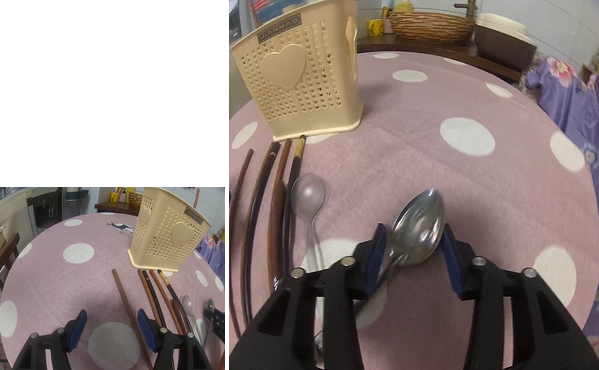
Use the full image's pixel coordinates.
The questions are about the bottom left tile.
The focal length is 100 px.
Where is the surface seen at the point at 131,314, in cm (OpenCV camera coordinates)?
(2.8, 5.0, 13.4)

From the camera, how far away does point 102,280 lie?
0.531 ft

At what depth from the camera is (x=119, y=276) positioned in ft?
0.57

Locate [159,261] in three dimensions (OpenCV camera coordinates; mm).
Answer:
(96, -36, 183)

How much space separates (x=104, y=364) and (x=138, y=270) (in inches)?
6.46

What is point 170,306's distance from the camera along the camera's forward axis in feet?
0.47

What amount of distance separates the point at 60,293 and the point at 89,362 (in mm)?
106

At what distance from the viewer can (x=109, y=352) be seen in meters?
0.10

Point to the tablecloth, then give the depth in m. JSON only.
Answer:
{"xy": [55, 280], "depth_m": 0.148}

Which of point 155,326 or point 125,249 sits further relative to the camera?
point 125,249

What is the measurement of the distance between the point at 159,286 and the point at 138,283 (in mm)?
42

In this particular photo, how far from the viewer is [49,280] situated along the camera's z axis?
14.5 cm

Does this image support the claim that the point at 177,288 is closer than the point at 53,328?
No

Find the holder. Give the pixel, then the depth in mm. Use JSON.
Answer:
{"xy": [165, 239], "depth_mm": 139}

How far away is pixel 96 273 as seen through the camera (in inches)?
6.66

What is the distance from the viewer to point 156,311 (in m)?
0.14

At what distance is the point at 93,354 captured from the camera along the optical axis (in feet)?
0.30

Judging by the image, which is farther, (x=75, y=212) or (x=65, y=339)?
(x=75, y=212)

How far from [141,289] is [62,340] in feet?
0.46
